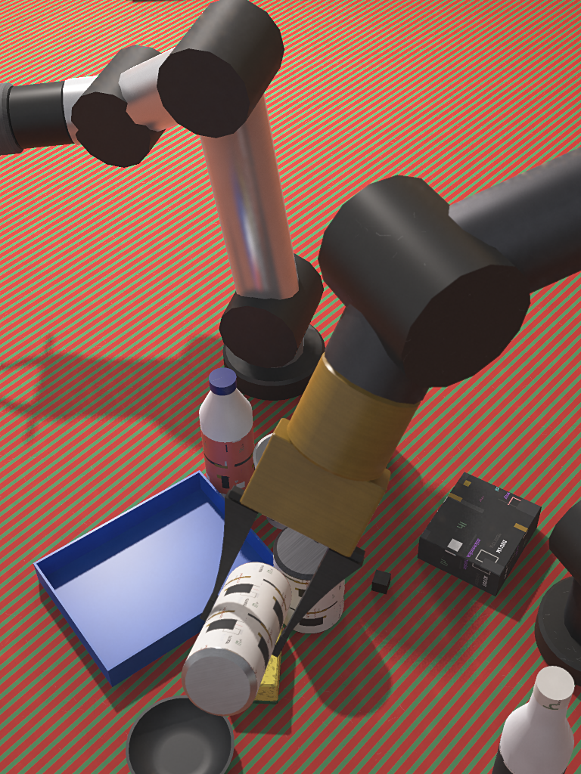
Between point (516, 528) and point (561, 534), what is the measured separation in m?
0.162

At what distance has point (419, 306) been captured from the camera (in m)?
0.635

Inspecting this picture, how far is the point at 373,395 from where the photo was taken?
69.1 centimetres

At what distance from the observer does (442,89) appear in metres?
1.919

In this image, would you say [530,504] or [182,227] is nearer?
[530,504]

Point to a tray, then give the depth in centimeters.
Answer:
(144, 576), 122.8 centimeters

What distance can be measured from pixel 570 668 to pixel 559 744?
0.676ft

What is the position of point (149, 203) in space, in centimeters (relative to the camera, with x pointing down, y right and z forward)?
(-28.5, -21.9, 170.8)

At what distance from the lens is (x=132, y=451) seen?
1359 mm

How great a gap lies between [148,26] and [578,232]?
161.0 centimetres

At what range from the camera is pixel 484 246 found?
656 millimetres

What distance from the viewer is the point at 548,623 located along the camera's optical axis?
113.9 centimetres

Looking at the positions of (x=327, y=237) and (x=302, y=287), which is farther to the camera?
(x=302, y=287)

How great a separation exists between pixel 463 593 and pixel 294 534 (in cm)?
21.4

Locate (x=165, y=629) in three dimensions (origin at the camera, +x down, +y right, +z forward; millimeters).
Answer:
(260, -134, 1180)

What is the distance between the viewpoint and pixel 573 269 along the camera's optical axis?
2.239 ft

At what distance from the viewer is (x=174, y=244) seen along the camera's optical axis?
163.7 centimetres

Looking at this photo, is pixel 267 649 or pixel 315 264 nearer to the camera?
pixel 267 649

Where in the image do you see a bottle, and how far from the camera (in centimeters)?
(227, 433), 121.3 centimeters
